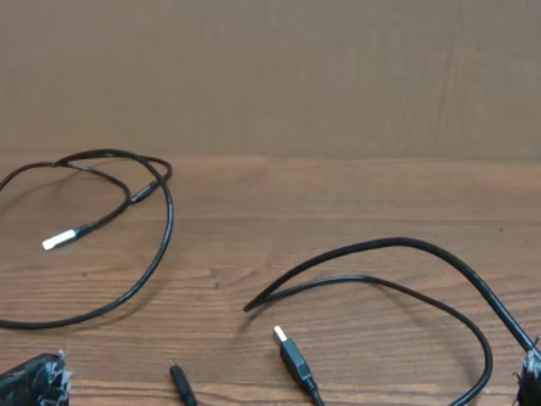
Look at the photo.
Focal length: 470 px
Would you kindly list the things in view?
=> Black cables, connectors, wood-grain surface, brown backdrop, gripper tips
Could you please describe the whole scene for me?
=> Black cables with metal-tipped connectors lie loosely on a brown wood-grain surface. A plain brown backdrop stands behind them, and dark gripper tips show at the lower left and right edges.
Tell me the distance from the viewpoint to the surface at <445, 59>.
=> 56 cm
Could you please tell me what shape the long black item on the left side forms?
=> A loose, curved loop
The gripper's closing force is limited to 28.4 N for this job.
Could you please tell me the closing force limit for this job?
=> The closing force limit is 28.4 N.
